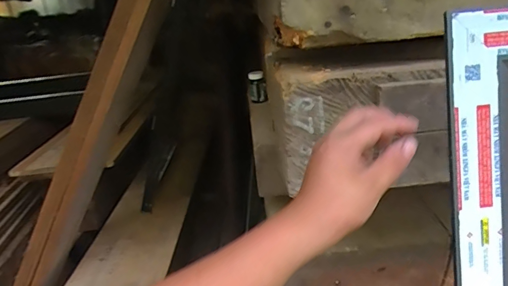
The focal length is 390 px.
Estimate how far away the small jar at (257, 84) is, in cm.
131.9
